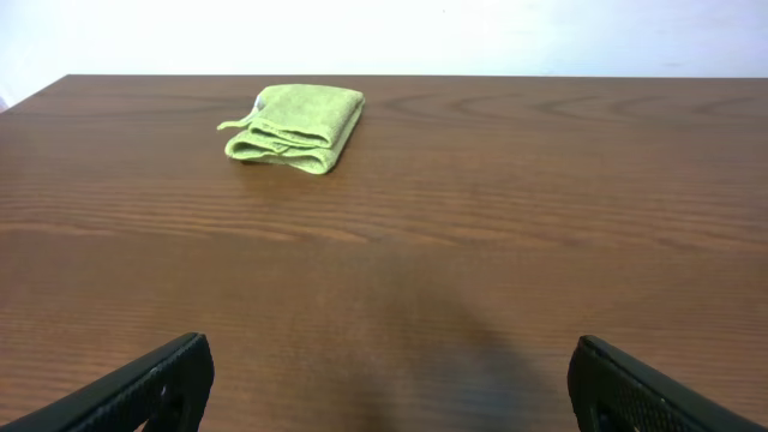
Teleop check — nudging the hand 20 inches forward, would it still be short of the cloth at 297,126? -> nope
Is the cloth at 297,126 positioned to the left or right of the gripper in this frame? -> left
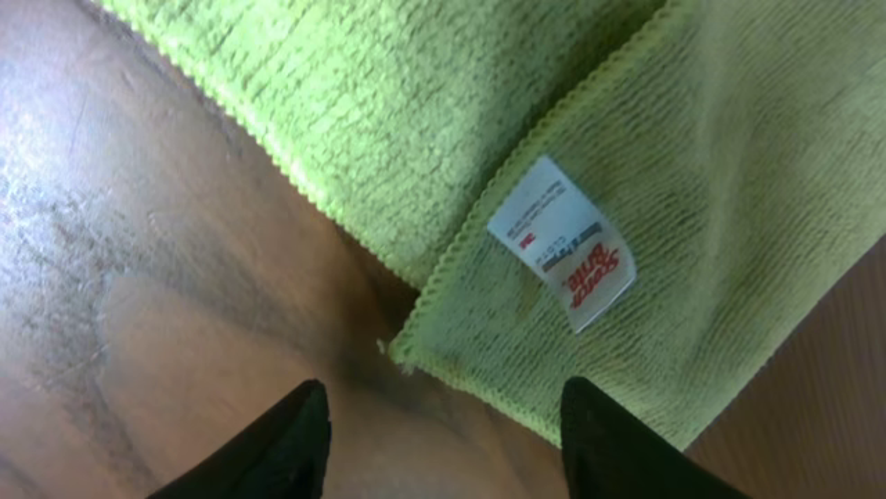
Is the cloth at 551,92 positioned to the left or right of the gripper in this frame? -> right
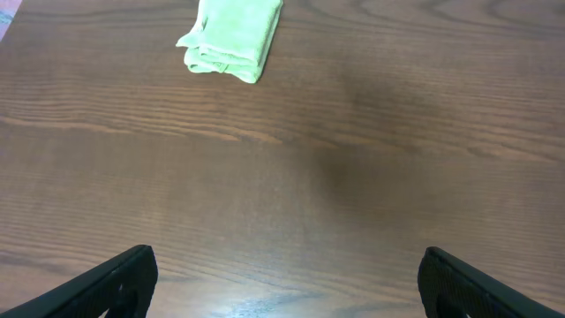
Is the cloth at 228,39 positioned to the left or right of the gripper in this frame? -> left
